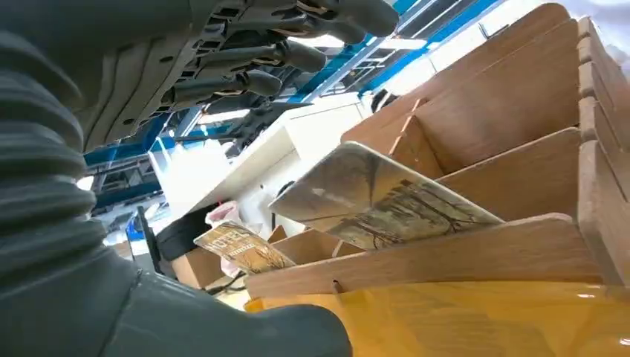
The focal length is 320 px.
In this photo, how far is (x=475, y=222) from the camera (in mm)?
97

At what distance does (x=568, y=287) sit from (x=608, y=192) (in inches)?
1.10

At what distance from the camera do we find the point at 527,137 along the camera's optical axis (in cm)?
19.8

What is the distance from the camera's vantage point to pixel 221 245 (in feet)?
0.66

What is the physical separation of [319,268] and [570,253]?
3.97 inches

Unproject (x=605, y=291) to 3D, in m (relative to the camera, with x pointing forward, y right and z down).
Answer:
(0.078, 0.070, 0.027)

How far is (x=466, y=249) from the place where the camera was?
0.329ft

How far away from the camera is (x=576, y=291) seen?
0.08m

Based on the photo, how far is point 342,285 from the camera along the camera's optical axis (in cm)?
14.7

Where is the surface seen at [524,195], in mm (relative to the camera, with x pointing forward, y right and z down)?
(119, 76, 4)

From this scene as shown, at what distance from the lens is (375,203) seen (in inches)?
3.96

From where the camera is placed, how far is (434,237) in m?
0.11

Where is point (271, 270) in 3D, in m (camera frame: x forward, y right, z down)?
(0.195, -0.031, 0.052)

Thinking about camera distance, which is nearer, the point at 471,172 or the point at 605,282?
the point at 605,282

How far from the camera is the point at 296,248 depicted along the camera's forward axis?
21.3cm

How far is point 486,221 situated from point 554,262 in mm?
19

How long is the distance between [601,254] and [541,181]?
44mm

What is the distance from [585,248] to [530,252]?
0.01 meters

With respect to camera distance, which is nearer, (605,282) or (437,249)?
(605,282)

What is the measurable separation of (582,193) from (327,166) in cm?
6.5
